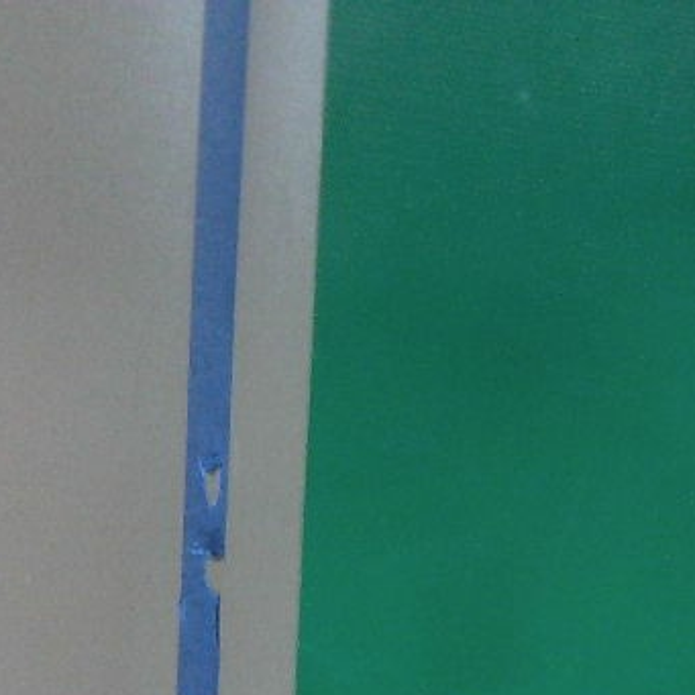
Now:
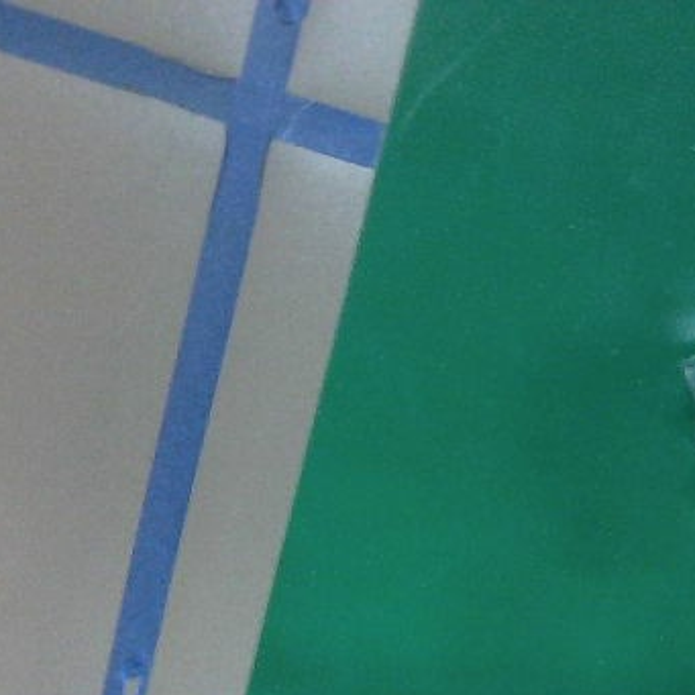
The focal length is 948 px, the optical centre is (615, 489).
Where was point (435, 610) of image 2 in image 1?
[489, 185]
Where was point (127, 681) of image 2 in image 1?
[207, 476]
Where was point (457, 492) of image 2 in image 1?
[489, 48]
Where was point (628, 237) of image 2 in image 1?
out of view
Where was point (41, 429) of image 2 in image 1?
[80, 226]
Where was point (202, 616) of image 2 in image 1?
[269, 393]
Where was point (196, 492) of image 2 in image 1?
[240, 263]
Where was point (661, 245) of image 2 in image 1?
out of view
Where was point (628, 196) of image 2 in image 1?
out of view
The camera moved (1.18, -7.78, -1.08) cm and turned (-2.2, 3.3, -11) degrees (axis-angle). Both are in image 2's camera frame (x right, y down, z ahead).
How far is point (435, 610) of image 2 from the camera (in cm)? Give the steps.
Same point in image 1: (489, 185)
Lens distortion: small
With the camera's turn undone = (489, 185) rotated by (2.2, -3.3, 11) degrees = (497, 118)
Parallax in y = 118 - 610 = -492 px
Pixels from centre = 118 - 489 = -371 px
Depth = (focal length × move down - pixels from centre × move ahead) / parallax = (948 × (-7.78) - (-371) × (-1.08)) / (-492) = (-7375.44 - 400.68) / (-492) = -7776.12 / (-492) = 15.8 cm
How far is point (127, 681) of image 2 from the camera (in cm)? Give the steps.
Same point in image 1: (207, 476)
Lens distortion: small
With the camera's turn undone = (207, 476) rotated by (2.2, -3.3, 11) degrees = (154, 354)
Parallax in y = 354 - 681 = -327 px
Pixels from centre = 354 - 489 = -135 px
Depth = (focal length × move down - pixels from centre × move ahead) / parallax = (948 × (-7.78) - (-135) × (-1.08)) / (-327) = (-7375.44 - 145.8) / (-327) = -7521.24 / (-327) = 23.0 cm
